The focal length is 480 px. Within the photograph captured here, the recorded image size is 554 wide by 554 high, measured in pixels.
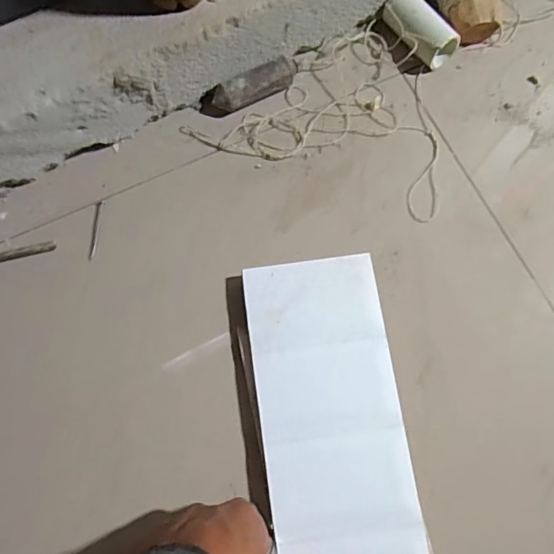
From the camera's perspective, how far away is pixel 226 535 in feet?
0.853

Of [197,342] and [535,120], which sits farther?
[535,120]

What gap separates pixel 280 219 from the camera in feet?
1.285

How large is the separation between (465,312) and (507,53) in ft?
0.785

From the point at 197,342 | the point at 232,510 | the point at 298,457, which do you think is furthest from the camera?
the point at 197,342

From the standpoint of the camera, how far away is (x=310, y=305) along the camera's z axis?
1.162 feet

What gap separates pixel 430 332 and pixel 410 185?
121 millimetres

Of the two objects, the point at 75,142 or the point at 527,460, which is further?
the point at 75,142

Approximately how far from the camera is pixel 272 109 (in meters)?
0.414

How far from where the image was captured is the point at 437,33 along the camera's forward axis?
15.53 inches

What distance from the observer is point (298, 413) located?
1.113 feet

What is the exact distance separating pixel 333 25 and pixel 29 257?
1.028 feet

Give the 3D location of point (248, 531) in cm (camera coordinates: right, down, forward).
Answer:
(-1.6, 14.4, 27.4)

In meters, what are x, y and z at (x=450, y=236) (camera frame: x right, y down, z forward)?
(0.139, -0.032, 0.387)

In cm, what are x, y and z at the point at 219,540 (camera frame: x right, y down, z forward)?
(-3.0, 13.8, 25.4)

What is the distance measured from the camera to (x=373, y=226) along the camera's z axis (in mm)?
388

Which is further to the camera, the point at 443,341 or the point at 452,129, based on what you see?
the point at 452,129

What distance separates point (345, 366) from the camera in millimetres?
346

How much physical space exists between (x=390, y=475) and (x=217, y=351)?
0.486 ft

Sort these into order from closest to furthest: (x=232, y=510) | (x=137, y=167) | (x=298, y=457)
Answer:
(x=232, y=510) → (x=298, y=457) → (x=137, y=167)

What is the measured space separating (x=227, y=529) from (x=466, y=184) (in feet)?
1.020

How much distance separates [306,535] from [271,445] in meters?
0.061

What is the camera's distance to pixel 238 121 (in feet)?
1.348
